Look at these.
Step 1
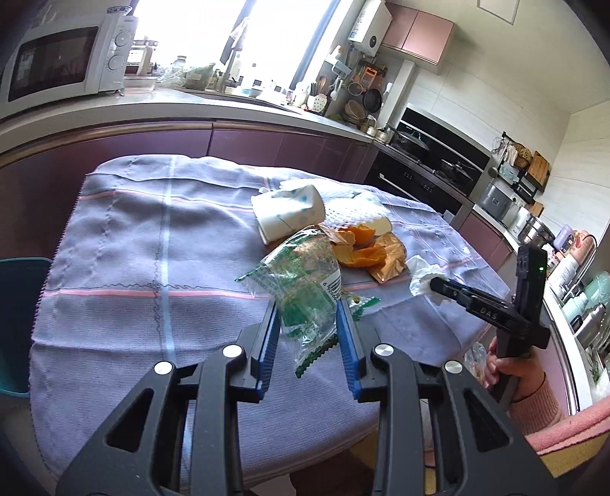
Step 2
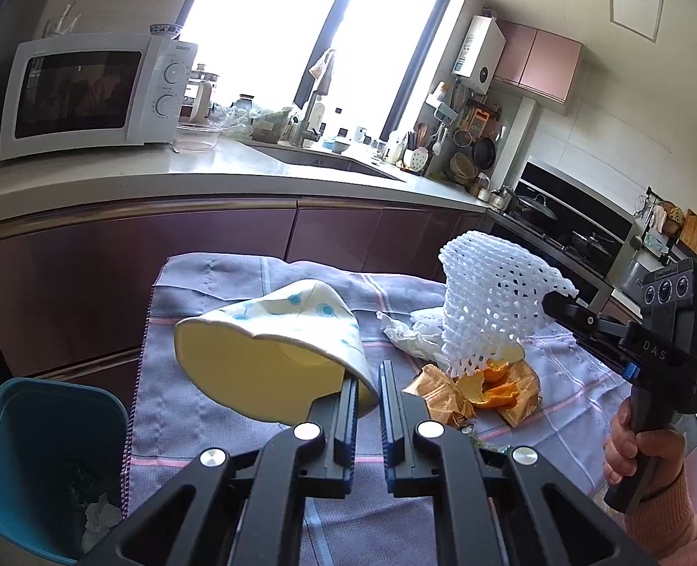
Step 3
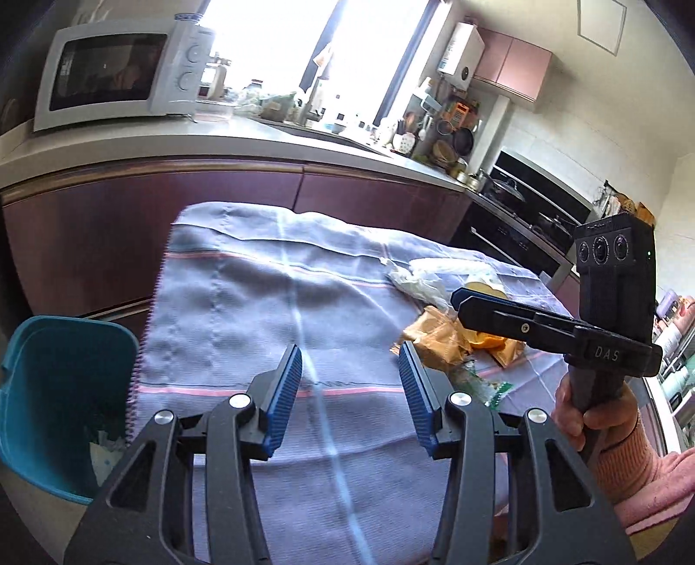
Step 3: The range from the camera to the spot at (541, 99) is 56.3 inches.
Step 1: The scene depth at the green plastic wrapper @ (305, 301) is 4.6 inches.
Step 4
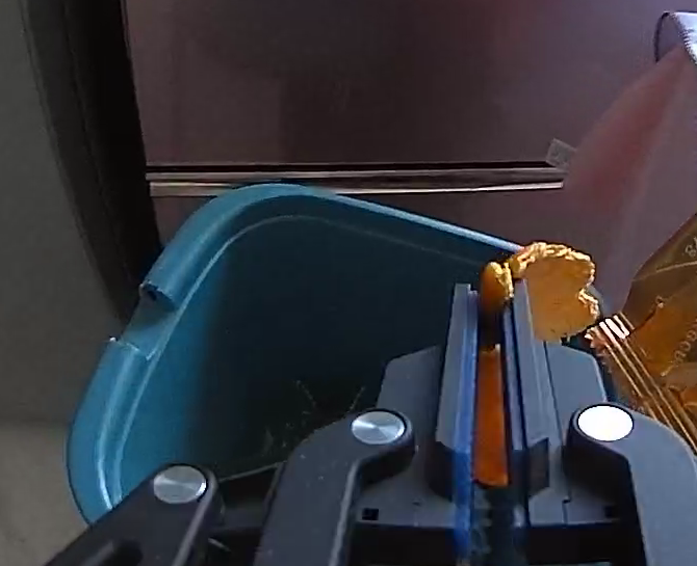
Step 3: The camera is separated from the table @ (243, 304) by 8.9 inches.
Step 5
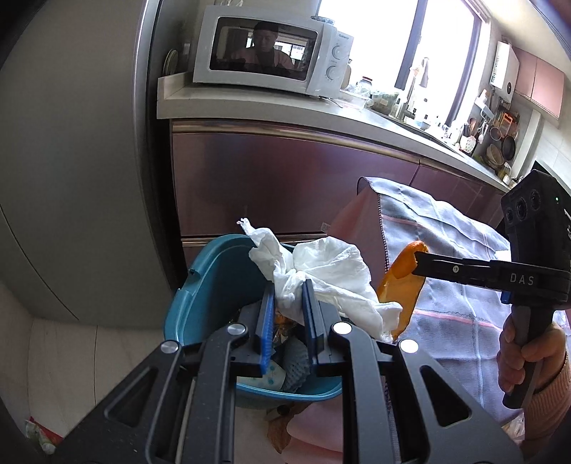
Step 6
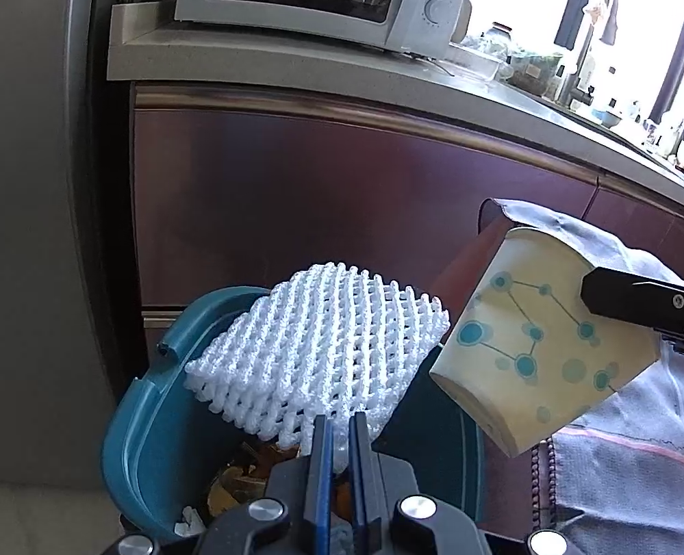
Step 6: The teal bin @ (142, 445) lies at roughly 7.6 inches from the camera.
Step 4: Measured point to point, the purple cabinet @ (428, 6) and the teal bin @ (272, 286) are 11.7 inches apart.
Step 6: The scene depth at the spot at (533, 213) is 15.6 inches.
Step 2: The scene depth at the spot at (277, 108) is 38.3 inches.
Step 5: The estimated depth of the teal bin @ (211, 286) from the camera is 10.6 inches.
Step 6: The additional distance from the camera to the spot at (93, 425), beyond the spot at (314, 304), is 14.7 inches.
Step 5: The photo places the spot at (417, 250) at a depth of 5.8 inches.
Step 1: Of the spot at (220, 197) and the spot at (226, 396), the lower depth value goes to the spot at (226, 396).
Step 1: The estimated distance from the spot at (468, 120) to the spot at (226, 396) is 96.6 inches.
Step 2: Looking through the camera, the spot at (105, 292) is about 17.2 inches away.
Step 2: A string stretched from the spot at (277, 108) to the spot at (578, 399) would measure 47.6 inches.
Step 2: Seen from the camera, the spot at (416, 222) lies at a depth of 45.1 inches.
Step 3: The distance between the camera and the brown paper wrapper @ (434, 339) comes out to 10.1 inches.
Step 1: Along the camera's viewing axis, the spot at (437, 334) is 10.3 inches out.
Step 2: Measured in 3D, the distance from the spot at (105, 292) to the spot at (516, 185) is 92.9 inches.
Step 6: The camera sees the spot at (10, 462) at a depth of 21.9 inches.
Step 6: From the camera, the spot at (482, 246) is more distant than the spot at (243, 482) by 4.2 inches.
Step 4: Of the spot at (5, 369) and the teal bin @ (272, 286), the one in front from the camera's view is the teal bin @ (272, 286).
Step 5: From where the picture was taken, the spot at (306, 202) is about 23.8 inches away.
